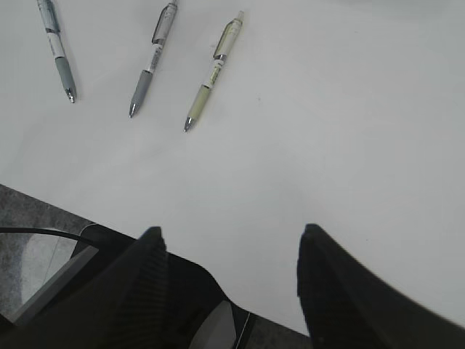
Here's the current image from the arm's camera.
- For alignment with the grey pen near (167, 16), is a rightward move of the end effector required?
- No
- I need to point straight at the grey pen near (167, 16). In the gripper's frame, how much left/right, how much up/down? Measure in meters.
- 0.064 m to the left / 0.054 m up
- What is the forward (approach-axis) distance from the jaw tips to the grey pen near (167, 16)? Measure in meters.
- 0.339 m
